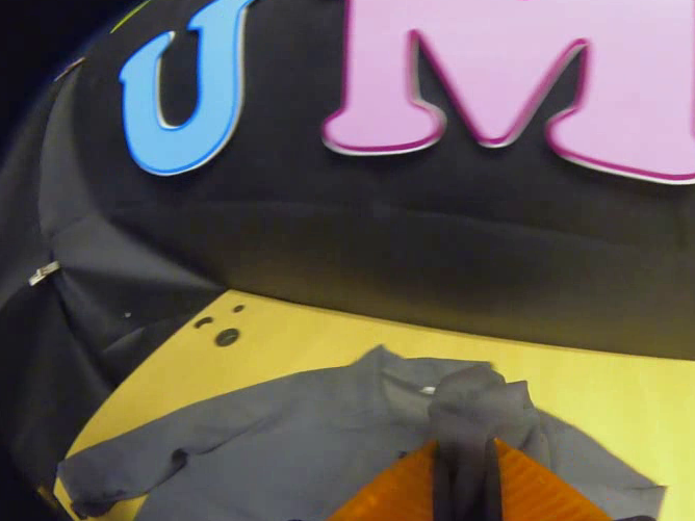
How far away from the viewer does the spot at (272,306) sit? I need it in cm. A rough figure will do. around 60 centimetres
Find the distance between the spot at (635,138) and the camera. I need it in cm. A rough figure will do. around 16 centimetres
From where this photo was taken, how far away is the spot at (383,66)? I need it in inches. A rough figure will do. around 9 inches
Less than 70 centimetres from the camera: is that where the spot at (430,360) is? yes
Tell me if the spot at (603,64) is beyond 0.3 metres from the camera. no
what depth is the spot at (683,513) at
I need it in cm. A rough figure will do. around 9 centimetres
